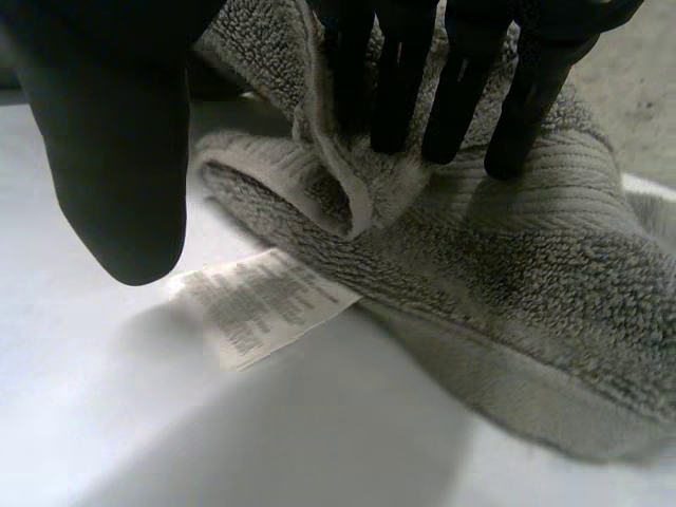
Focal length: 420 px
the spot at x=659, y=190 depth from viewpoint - 47 cm
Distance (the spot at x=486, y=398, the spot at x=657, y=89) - 53 cm
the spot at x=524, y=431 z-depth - 12 cm
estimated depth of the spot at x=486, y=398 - 12 cm
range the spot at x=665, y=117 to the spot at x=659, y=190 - 9 cm
